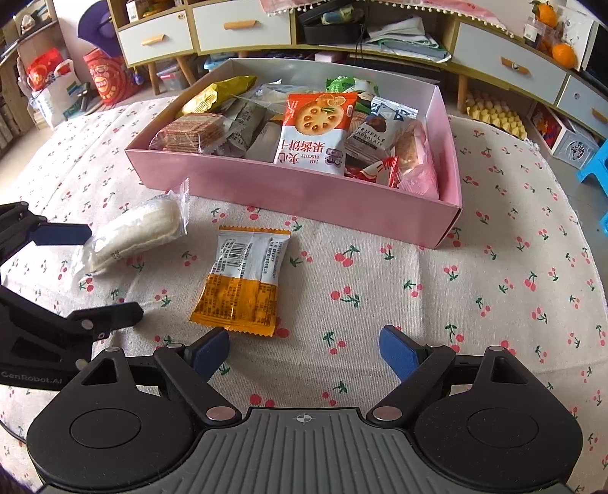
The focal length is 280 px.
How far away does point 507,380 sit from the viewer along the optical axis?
0.07 metres

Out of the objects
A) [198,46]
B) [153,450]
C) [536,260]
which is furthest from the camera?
[198,46]

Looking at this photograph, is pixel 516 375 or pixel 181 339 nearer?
pixel 516 375

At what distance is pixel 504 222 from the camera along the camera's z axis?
0.20 meters

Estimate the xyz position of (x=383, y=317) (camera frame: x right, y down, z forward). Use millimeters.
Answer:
(47, 33, 165)

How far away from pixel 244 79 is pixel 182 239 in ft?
0.58

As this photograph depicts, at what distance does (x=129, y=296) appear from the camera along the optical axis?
172mm

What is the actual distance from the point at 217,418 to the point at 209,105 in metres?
0.23

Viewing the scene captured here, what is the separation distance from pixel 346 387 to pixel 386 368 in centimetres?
2.5

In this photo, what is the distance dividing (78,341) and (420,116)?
372 millimetres

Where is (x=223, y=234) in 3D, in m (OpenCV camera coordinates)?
(-0.057, -0.019, 0.191)

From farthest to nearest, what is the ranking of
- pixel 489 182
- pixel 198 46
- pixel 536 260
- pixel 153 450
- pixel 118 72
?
pixel 118 72
pixel 198 46
pixel 489 182
pixel 536 260
pixel 153 450

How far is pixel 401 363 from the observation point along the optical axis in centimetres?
10.5

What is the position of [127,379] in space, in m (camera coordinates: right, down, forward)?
(-0.049, 0.033, 0.063)

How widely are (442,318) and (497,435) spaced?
13.0 centimetres

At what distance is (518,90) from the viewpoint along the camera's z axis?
0.67m

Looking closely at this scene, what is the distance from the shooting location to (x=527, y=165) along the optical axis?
0.773 feet

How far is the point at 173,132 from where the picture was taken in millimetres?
174

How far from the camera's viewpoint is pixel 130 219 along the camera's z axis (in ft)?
0.55

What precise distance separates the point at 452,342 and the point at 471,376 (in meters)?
0.09

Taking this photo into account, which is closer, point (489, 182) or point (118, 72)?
point (489, 182)

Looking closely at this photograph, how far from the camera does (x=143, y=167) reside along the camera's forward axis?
19.8 centimetres

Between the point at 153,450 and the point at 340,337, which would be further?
the point at 340,337
